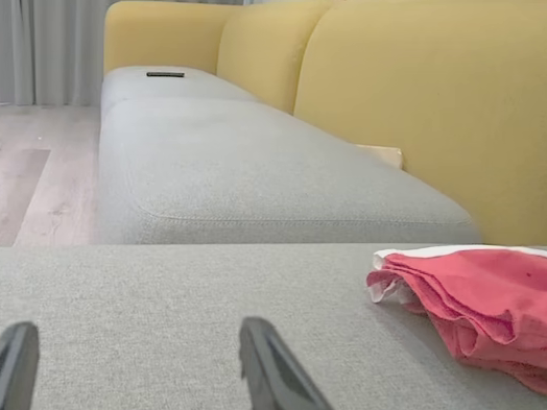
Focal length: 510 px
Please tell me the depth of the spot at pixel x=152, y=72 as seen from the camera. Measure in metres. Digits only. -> 2.24
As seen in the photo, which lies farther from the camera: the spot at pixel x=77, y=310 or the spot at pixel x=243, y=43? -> spot at pixel x=243, y=43
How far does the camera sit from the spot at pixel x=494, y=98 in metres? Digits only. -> 0.97
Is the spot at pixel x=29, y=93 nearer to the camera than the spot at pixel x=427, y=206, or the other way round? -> spot at pixel x=427, y=206
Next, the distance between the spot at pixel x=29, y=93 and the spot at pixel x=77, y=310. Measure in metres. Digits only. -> 3.71
